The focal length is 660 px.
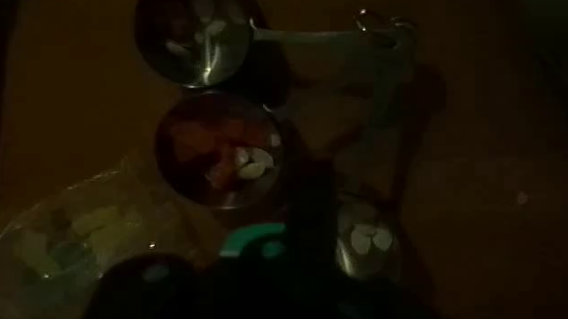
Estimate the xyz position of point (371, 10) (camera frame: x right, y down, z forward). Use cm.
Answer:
(5.0, -8.6, 37.3)

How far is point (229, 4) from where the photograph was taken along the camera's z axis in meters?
0.366

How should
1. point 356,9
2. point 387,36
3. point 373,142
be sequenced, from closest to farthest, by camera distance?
point 387,36, point 356,9, point 373,142

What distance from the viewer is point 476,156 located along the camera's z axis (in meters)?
0.406

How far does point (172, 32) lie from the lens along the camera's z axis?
376 millimetres

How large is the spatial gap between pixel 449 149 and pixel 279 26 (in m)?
0.130

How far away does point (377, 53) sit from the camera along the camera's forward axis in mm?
353

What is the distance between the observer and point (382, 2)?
1.216 ft

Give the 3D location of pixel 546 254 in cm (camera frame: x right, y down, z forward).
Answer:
(17.6, 6.5, 43.1)

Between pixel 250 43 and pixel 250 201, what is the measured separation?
9.7 centimetres

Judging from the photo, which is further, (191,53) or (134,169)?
(134,169)

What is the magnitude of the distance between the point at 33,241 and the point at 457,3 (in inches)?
11.99

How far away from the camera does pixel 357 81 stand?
0.390 m

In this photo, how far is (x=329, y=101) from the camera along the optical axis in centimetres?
39.8

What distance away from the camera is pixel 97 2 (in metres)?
0.388

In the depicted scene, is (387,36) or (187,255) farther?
(187,255)

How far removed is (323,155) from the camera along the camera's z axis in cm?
41.3

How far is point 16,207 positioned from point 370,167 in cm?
22.1

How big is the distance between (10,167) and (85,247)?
0.219 feet

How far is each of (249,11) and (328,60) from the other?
5.4cm

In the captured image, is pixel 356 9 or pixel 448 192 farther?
pixel 448 192

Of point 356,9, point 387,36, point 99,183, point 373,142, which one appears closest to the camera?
point 387,36

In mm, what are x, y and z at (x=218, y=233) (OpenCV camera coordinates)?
(-40, 47, 442)
